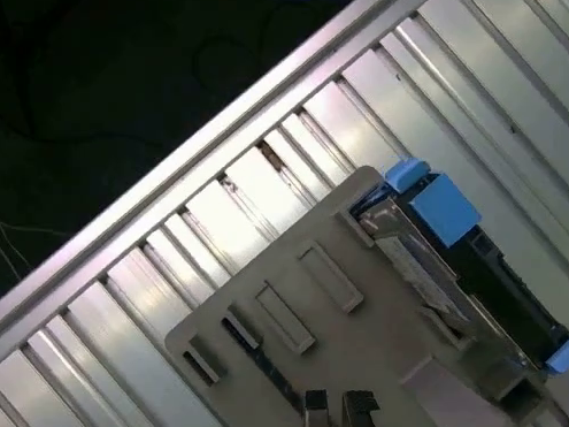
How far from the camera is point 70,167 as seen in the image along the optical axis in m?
1.212

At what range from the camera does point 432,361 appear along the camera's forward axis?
12.79 inches

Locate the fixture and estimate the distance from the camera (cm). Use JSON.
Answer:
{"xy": [322, 302], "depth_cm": 33.6}

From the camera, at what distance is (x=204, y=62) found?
121.4cm

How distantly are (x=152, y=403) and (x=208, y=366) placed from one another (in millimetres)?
69

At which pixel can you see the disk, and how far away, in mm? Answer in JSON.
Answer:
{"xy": [460, 267], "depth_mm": 193}

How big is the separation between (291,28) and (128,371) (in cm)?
106.8

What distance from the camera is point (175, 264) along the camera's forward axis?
35.3 centimetres

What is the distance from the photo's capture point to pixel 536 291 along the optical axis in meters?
0.339

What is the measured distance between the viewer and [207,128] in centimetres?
35.9

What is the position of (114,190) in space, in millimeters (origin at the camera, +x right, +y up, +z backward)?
(-439, 58, -1205)

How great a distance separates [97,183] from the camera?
47.53 inches

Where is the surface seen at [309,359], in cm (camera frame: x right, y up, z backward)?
(1.9, -10.9, -33.4)

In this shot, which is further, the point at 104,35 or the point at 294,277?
the point at 104,35

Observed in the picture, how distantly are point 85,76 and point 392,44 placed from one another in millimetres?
1071

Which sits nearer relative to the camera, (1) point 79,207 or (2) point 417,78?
(2) point 417,78

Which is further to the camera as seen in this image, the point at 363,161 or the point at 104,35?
the point at 104,35

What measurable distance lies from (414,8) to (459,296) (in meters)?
0.253

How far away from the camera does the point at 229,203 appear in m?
0.354
